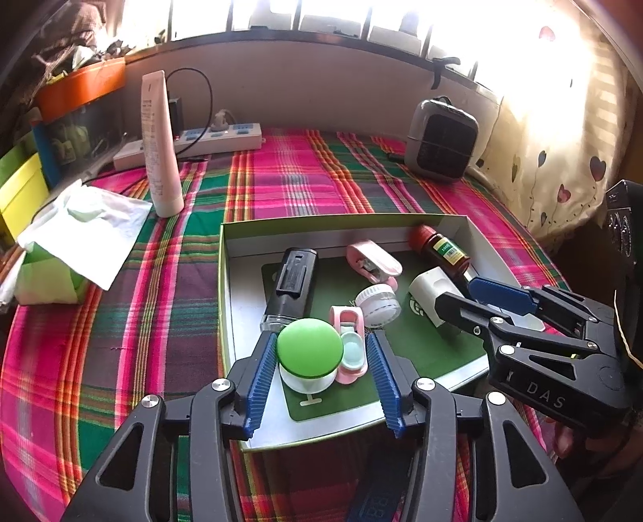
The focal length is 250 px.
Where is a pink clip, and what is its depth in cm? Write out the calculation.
Pixel: (369, 259)
Opposite edges: (365, 277), (384, 250)
Apparent size = sqrt((384 - 365)**2 + (277 - 250)**2) = 33 px
True size ~ 2.5 cm
Depth = focal length * true size / apparent size = 250 * 2.5 / 33 = 18.9 cm
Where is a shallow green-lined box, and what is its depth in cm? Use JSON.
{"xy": [251, 247], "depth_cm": 18.7}
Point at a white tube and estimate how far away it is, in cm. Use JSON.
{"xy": [161, 166], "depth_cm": 17.4}
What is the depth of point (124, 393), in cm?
10.7
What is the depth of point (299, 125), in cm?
45.9
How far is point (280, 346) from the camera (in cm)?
11.8
